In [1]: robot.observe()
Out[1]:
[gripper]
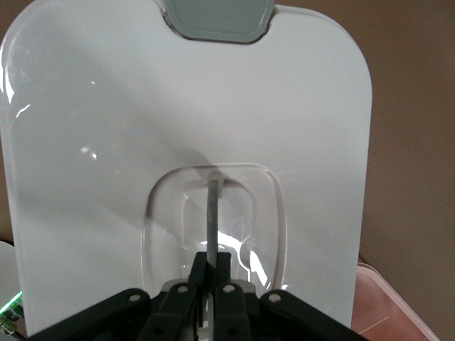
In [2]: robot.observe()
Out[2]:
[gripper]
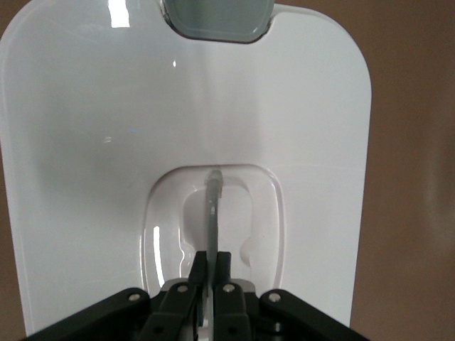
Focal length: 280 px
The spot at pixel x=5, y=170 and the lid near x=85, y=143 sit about 4.2 centimeters from each other.
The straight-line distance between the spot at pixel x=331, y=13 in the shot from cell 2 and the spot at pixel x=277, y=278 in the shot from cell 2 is 36.0 centimeters.
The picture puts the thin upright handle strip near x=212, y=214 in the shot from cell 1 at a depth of 15.9 centimeters.
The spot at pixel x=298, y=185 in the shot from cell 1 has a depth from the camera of 18.7 centimeters.
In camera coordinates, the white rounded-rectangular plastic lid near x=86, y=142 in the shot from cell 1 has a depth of 15.8 centimeters.
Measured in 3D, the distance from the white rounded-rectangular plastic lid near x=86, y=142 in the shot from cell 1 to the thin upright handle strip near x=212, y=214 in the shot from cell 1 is 8.4 centimeters.
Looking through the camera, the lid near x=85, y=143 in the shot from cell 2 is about 15.5 centimeters away.
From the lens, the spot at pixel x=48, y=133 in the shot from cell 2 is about 14.8 centimeters away.
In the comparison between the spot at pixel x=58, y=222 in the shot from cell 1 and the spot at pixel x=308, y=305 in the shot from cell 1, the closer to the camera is the spot at pixel x=308, y=305 in the shot from cell 1.
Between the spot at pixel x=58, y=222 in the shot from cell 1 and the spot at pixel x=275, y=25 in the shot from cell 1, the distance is 17.5 centimeters.
